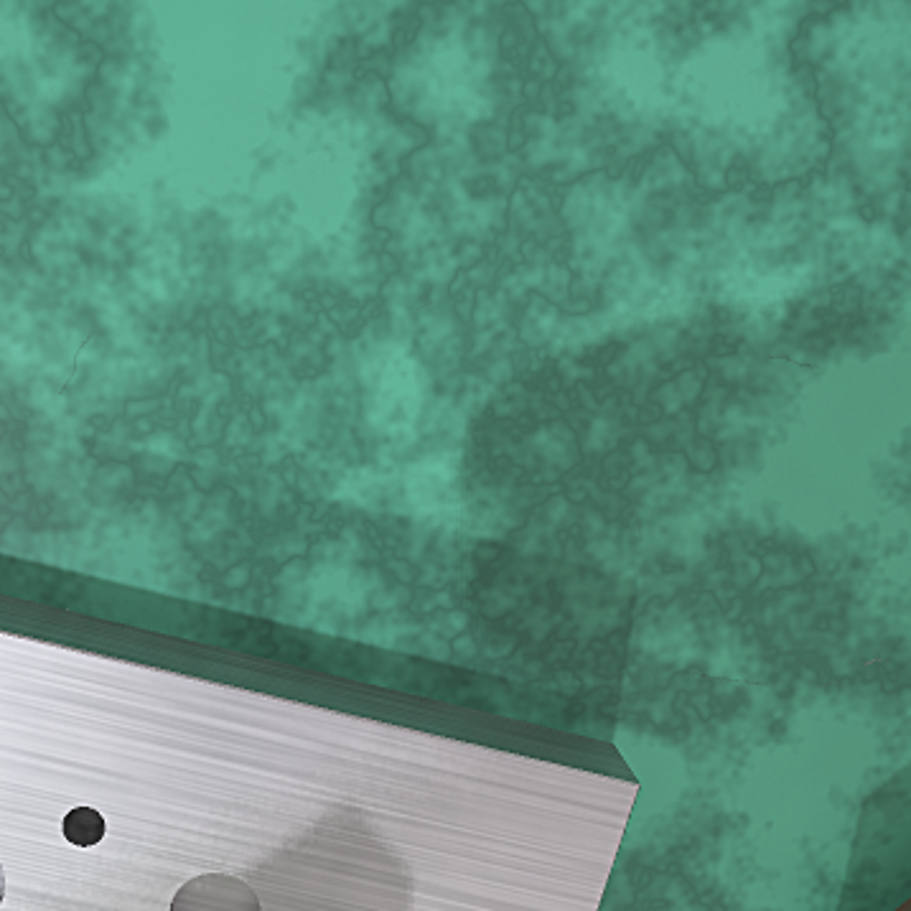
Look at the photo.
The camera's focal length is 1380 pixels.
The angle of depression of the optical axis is 78°.
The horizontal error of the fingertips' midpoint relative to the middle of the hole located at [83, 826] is 3 centimeters.
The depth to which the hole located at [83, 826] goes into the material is 1 centimeter.
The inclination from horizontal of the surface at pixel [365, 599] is 0°.
